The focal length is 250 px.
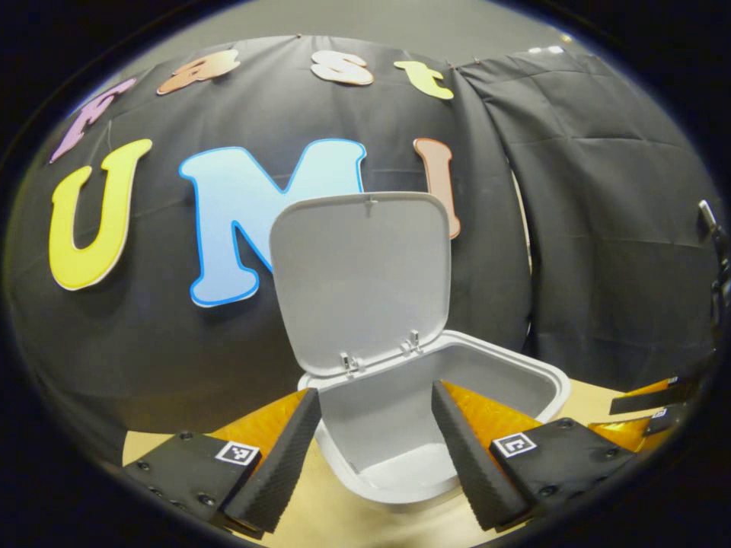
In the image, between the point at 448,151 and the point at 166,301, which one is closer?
the point at 166,301

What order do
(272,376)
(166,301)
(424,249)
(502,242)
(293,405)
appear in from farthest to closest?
(502,242) > (272,376) > (166,301) > (424,249) > (293,405)

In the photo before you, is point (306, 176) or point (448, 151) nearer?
point (306, 176)

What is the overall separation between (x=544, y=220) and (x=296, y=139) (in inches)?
26.37

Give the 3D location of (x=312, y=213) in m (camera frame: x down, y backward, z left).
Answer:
(-0.063, -0.213, 0.048)

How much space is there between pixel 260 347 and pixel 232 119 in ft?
1.752

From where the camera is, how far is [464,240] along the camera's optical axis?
61.6cm

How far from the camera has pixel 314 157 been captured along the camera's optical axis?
0.437 meters

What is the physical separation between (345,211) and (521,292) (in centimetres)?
71.8

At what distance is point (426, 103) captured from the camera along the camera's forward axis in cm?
57.9

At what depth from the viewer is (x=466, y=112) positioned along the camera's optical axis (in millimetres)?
643

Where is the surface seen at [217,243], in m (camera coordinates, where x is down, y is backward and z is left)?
(-0.062, -0.363, 0.256)

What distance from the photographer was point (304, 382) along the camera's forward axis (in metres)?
0.233

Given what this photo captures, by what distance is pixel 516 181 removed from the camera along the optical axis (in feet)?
1.994

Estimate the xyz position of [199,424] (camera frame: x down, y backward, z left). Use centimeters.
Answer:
(37.6, -34.5, 37.6)

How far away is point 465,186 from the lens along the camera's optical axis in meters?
0.629

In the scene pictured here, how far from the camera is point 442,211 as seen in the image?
0.266 meters

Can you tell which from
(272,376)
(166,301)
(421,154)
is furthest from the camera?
(421,154)

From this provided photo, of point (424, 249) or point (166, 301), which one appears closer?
point (424, 249)

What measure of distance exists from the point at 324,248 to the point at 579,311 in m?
0.636

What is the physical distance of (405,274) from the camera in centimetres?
26.5

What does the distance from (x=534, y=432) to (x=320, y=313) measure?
211 millimetres

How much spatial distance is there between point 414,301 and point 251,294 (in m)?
0.281
